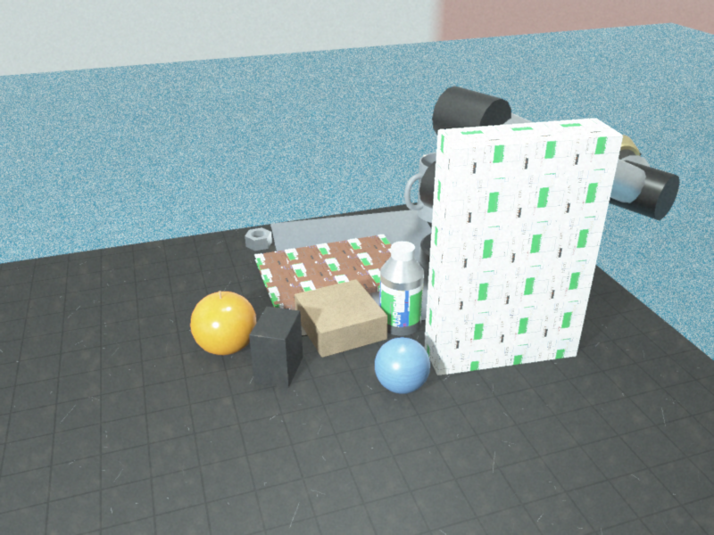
Guess how far the ball near (402,366) is from the lens. Tell me briefly.
The ball near (402,366) sits about 30.5 inches away.

How far off is the box near (341,317) from whoever took this picture? Tell me briefly.
Roughly 34.5 inches from the viewpoint.

At what distance from the camera does the spot at pixel (277,359) appear? Tell me briefly.
Around 31.6 inches.

how far the bottle near (402,290) from the box near (341,317)
Tell me briefly.
approx 3.4 inches

Depth comparison between the bottle near (402,290) and the spot at pixel (666,179): which is farther? Tell me briefly.
The farther one is the spot at pixel (666,179).

Determine whether the spot at pixel (568,317) is located at a distance greater than 50 inches from the camera.
Nope

